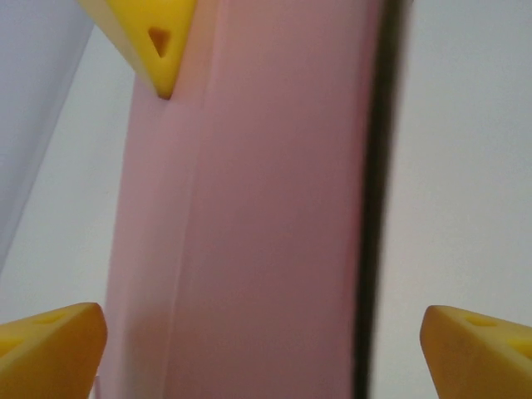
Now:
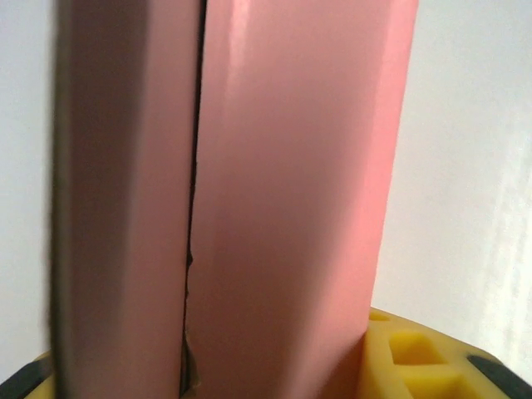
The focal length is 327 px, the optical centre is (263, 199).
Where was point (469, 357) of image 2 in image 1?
on the gripper
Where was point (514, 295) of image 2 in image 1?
out of view
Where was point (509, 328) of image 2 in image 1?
out of view
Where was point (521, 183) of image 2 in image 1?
out of view
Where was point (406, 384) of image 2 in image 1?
on the gripper
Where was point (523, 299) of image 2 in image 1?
out of view
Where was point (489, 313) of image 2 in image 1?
out of view
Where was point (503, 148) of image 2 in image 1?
out of view
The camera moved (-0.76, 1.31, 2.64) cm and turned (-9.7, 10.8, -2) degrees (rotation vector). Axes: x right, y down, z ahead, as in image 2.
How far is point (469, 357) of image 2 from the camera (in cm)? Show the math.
Match in image 1: it moves with the camera, so can't triangulate
Depth ≈ 6.2 cm
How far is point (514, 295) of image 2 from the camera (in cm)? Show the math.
Match in image 1: out of view, so can't triangulate
Depth ≈ 17.8 cm
